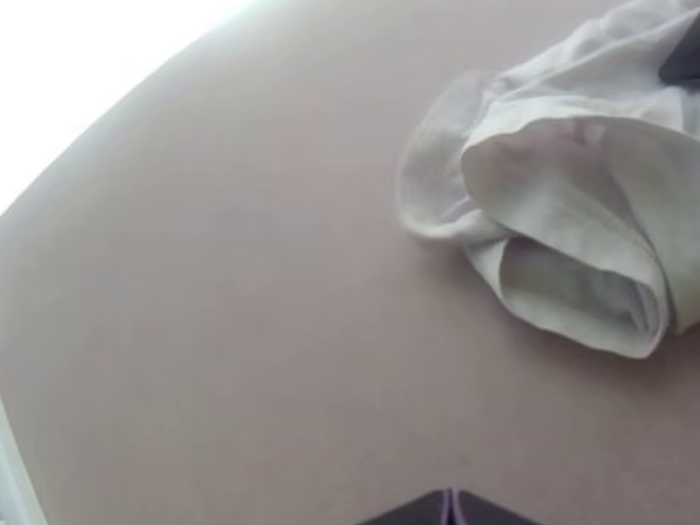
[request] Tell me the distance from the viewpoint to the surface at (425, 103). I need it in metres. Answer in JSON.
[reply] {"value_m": 0.322}
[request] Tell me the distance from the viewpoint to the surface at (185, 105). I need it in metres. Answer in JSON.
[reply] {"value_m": 0.400}
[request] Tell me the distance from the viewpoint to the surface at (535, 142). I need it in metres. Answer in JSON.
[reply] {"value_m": 0.222}
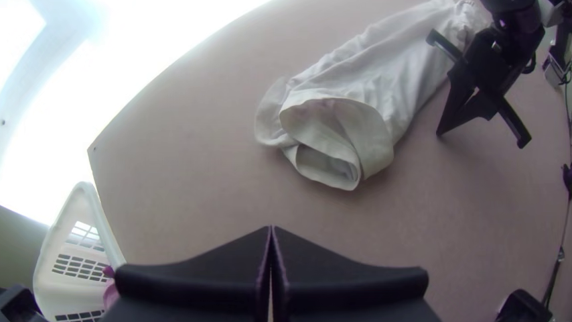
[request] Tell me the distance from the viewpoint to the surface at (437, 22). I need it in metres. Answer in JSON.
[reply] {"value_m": 0.302}
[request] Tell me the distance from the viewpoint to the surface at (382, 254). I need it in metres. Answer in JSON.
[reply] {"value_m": 0.203}
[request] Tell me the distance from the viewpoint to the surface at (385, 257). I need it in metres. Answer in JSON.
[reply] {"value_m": 0.201}
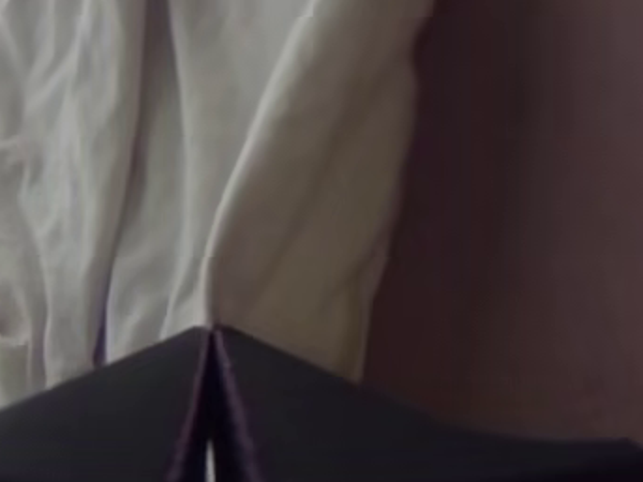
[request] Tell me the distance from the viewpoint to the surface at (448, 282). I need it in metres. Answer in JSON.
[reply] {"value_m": 0.141}
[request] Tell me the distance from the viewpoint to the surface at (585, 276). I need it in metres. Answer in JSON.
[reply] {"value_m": 0.123}
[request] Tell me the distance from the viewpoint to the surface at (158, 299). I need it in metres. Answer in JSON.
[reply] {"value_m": 0.184}
